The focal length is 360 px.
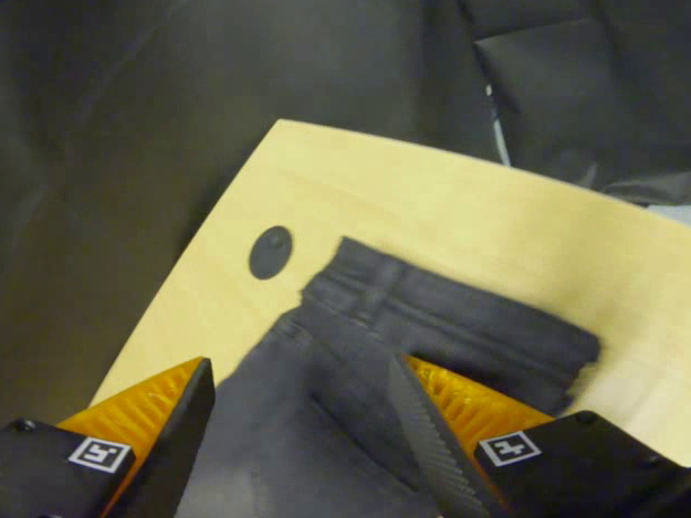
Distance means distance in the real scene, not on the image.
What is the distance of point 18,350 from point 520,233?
56.2cm

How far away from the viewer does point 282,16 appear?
0.337 metres

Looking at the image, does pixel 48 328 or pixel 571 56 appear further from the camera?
pixel 571 56

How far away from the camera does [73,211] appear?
0.997ft

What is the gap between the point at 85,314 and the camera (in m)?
0.370

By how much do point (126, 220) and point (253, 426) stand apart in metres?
0.308

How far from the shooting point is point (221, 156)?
0.416m

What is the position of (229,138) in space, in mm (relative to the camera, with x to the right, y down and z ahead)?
(-146, -174, 410)

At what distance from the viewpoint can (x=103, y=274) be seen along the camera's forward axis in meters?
0.368

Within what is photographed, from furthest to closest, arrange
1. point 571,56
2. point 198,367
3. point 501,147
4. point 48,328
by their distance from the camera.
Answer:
1. point 501,147
2. point 571,56
3. point 48,328
4. point 198,367

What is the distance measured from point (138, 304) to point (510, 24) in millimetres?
794

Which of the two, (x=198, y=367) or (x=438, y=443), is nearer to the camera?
(x=438, y=443)

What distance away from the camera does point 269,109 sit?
42.1 centimetres

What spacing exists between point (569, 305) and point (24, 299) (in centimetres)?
51.6

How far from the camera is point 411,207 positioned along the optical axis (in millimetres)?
260

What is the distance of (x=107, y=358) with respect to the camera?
0.429m

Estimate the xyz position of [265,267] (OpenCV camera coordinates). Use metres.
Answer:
(-0.075, 0.010, 0.329)

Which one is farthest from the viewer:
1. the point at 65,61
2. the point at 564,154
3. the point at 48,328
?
the point at 564,154

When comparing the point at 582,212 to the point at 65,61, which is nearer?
the point at 582,212

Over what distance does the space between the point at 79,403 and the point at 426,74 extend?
32.27 inches

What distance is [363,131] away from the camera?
1.581 ft

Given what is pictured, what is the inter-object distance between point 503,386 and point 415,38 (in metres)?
0.499

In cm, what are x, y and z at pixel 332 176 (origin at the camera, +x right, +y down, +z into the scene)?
(-1.2, -8.8, 32.6)
